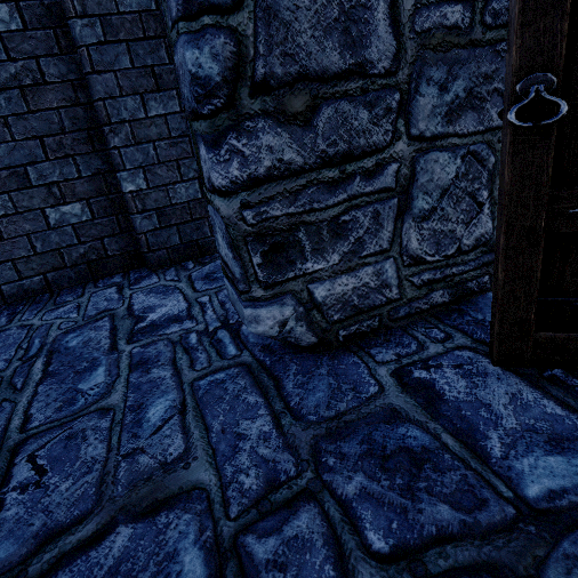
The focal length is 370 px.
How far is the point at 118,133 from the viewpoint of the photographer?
114 inches

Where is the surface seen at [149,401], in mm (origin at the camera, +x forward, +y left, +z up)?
(1726, 662, -524)

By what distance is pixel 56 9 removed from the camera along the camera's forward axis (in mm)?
2618

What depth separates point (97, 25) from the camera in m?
2.60

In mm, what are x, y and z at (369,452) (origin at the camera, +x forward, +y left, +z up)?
(1319, -276, -564)

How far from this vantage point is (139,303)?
2772 millimetres

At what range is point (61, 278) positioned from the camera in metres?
3.30

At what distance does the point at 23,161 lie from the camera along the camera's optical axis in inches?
113

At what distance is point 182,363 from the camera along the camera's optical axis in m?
1.96

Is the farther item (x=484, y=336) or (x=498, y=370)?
(x=484, y=336)

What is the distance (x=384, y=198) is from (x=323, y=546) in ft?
4.32

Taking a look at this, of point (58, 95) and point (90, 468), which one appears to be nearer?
point (90, 468)

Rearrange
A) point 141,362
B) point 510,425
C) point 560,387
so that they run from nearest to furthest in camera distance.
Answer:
point 510,425 → point 560,387 → point 141,362

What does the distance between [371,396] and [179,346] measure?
114cm

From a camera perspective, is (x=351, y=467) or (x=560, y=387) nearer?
(x=351, y=467)

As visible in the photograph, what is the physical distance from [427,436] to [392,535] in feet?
1.23

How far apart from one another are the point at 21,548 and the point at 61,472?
0.91 ft

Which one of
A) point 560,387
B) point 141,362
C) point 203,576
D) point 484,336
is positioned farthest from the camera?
point 141,362

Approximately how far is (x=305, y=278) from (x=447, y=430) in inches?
31.0

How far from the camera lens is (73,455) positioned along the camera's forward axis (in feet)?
4.90

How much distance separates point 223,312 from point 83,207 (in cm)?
182

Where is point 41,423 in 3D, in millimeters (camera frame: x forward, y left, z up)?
(1695, 1157, -622)

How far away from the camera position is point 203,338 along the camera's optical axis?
216 cm
